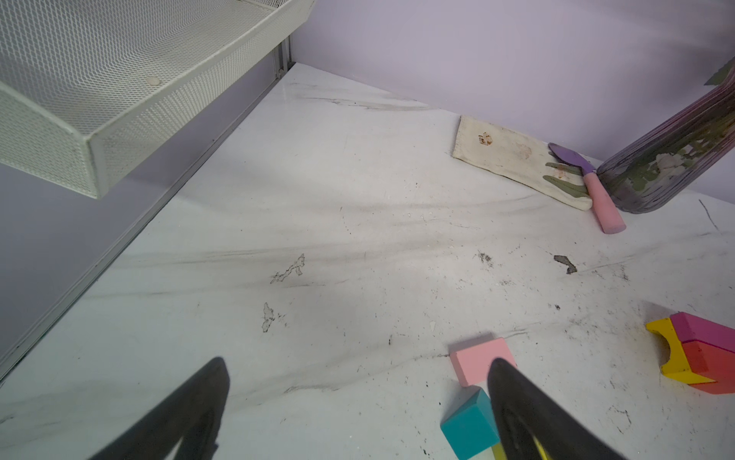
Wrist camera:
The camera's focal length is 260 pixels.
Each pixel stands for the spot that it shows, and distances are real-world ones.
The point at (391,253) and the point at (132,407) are 0.279 m apart.
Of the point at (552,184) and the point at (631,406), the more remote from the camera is the point at (552,184).
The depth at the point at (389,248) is 0.334 m.
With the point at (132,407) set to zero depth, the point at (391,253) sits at 0.115 m.
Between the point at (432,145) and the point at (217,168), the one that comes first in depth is the point at (217,168).
